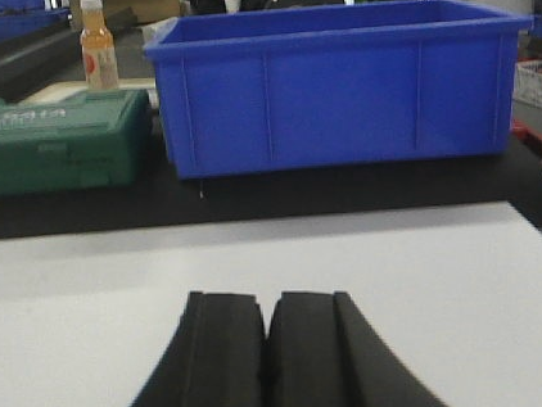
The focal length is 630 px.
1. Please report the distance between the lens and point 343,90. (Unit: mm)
Somewhere near 788 mm.
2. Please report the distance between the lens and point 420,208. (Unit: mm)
Somewhere near 791 mm.
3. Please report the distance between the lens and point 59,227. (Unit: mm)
Somewhere near 798 mm.
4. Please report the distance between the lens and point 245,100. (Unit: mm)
Somewhere near 787 mm.
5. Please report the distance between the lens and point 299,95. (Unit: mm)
Somewhere near 787 mm.
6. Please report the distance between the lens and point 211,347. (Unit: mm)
Somewhere near 100 mm.
